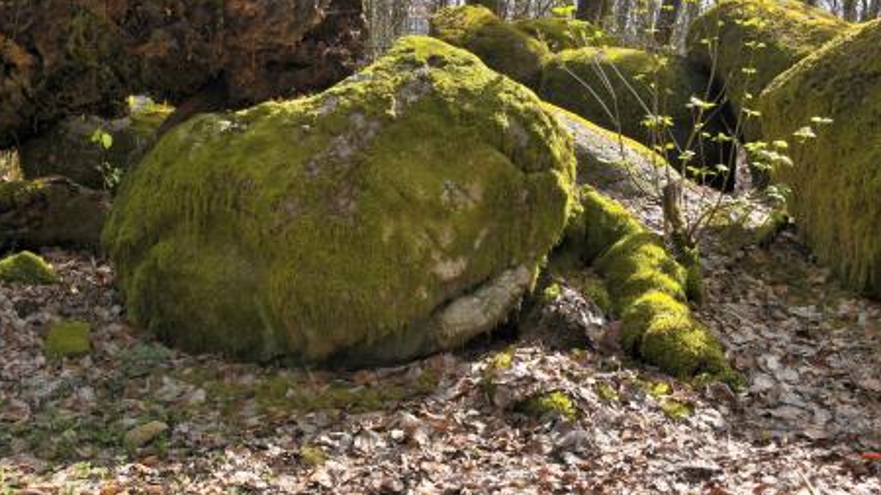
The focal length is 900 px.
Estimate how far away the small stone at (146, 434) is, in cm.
421.1
